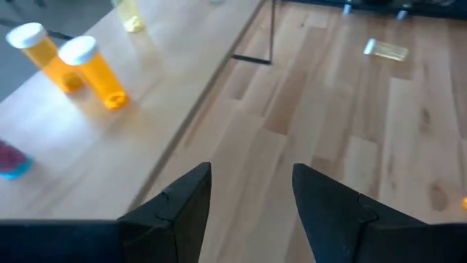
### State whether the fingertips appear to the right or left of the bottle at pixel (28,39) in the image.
Right

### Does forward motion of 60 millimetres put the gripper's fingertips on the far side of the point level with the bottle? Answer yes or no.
No

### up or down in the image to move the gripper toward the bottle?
Up

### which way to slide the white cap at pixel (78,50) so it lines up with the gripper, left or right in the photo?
Right

